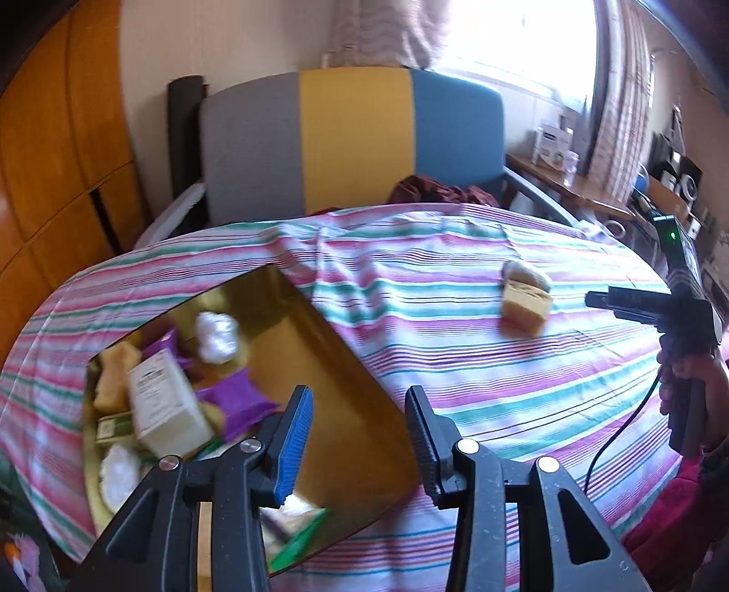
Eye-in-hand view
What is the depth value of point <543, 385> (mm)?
About 253 mm
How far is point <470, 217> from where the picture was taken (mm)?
About 494 mm
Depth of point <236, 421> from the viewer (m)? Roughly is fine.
About 0.20 m
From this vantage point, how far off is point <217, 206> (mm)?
About 890 mm
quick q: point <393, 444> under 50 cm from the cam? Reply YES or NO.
YES
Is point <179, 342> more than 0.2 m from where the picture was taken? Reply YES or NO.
YES
